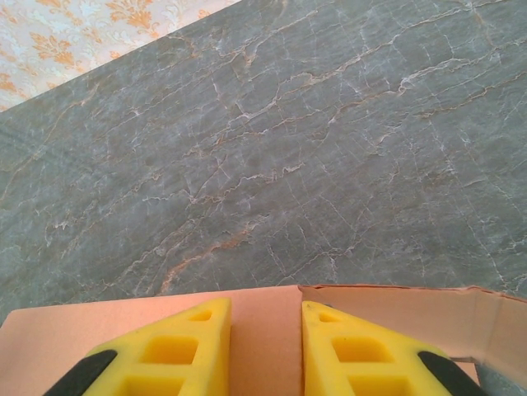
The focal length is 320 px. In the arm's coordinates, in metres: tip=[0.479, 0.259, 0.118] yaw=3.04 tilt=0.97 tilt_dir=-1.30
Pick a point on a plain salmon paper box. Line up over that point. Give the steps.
Plain salmon paper box: at (264, 330)
Going straight down, the gripper lands at: (268, 316)
Gap right in the picture ≈ 0.001 m
Gap up in the picture ≈ -0.004 m
Picture right, in the arm's axes = (cos(yaw), sin(yaw)) = (cos(3.04), sin(3.04)) = (-0.995, 0.101)
Picture up, in the arm's axes = (-sin(yaw), cos(yaw)) = (-0.101, -0.995)
Move = gap right * picture right + gap up * picture up = 0.001 * (-0.995, 0.101) + (-0.004) * (-0.101, -0.995) = (-0.001, 0.004) m
Target = tip + move = (0.479, 0.259) + (-0.001, 0.004) = (0.478, 0.263) m
Length of the move = sqrt((-0.001)^2 + 0.004^2) = 0.004 m
Lined up to begin with (within 0.02 m)? 0.004 < 0.02, so yes
